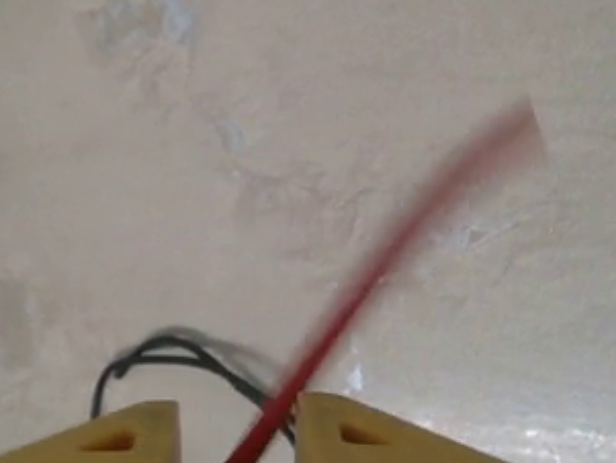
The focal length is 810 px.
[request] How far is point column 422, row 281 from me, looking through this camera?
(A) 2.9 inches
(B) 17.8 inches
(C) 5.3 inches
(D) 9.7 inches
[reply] (D)
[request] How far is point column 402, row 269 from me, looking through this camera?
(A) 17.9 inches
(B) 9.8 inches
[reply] (B)
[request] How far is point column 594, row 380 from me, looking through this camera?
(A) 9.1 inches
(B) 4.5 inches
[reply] (A)
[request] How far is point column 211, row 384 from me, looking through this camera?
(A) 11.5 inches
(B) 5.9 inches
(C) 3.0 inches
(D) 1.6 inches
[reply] (A)
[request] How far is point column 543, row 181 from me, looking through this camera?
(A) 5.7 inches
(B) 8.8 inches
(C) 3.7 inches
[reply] (B)
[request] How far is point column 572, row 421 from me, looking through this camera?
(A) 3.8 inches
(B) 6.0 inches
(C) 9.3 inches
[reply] (C)
